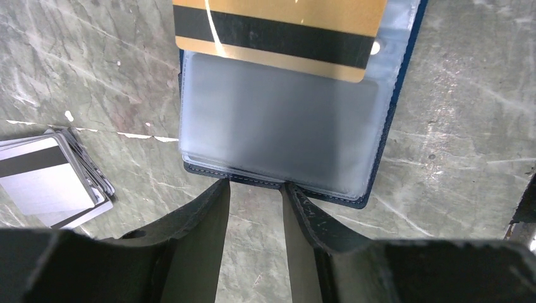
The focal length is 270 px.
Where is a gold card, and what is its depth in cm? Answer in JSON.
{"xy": [279, 35], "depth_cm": 10.8}
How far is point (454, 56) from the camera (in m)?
0.107
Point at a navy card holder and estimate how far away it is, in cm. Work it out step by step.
Pixel: (279, 126)
Edge pixels: (181, 59), (395, 105)
Size in pixels = sqrt((395 - 181)^2 + (105 - 59)^2) = 219 px
Real size ≈ 10.0 cm
Depth = focal length * real size / size in pixels = 270 * 10.0 / 219 = 12.3 cm
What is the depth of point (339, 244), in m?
0.067
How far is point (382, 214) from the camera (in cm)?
14.6
